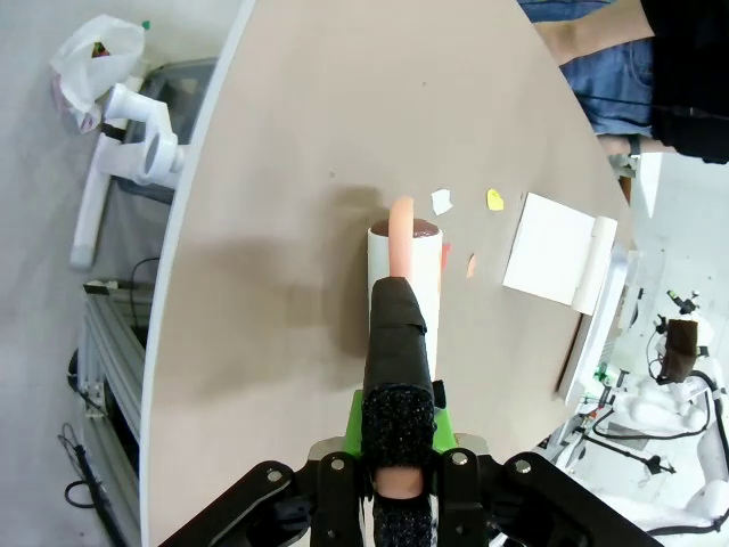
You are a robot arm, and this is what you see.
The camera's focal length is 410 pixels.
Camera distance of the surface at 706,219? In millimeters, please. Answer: The depth is 2778 mm.
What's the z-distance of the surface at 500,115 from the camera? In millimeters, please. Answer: 332 mm from the camera.
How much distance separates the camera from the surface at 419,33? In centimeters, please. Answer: I'd say 23.7 cm.
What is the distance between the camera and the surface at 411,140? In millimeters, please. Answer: Approximately 261 mm.
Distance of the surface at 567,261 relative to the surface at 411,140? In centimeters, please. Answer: Around 25.0 cm.
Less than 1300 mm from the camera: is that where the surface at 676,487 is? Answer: No
